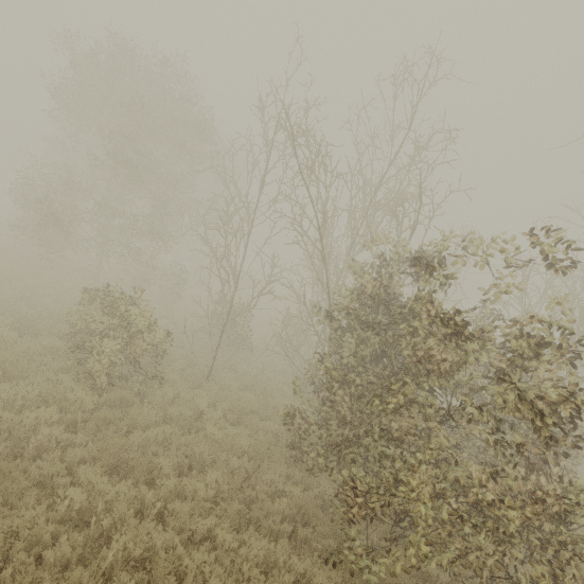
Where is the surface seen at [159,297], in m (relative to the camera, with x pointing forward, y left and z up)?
(23.26, 9.28, -0.38)

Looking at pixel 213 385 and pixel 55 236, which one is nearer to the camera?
pixel 213 385

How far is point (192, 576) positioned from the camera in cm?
458

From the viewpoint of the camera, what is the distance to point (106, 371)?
8.97 m

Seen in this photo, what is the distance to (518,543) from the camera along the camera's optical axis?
6016 mm

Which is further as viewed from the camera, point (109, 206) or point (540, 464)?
point (109, 206)

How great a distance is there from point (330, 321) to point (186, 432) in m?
4.79

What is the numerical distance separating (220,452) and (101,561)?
11.5 feet

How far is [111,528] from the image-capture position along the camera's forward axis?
17.5 ft

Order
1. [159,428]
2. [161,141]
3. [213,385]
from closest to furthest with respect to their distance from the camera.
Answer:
[159,428] → [213,385] → [161,141]

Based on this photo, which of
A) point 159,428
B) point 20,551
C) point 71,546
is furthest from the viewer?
point 159,428

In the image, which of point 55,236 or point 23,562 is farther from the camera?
point 55,236

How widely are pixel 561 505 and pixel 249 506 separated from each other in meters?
5.45

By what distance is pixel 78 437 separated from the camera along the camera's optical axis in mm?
6976

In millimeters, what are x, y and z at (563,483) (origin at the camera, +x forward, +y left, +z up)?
(5862, -4507, -3202)

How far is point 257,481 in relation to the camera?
769 cm

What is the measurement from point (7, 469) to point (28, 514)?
1.45 metres

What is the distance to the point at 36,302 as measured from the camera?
13.7 meters

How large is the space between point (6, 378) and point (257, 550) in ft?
24.8

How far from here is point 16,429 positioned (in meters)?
5.99

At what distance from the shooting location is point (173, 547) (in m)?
5.44

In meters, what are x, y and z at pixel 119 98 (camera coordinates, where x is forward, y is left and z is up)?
(19.15, 10.02, 11.19)
